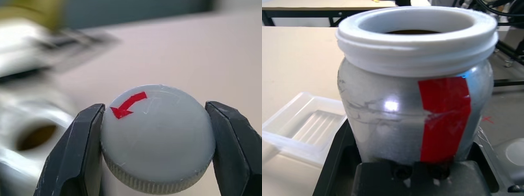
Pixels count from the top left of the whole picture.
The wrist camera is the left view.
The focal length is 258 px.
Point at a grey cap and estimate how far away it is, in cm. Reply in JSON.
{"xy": [156, 137], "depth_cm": 10.9}
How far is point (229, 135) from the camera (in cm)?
9.8
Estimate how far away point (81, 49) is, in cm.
65.0
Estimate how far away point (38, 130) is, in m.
0.200
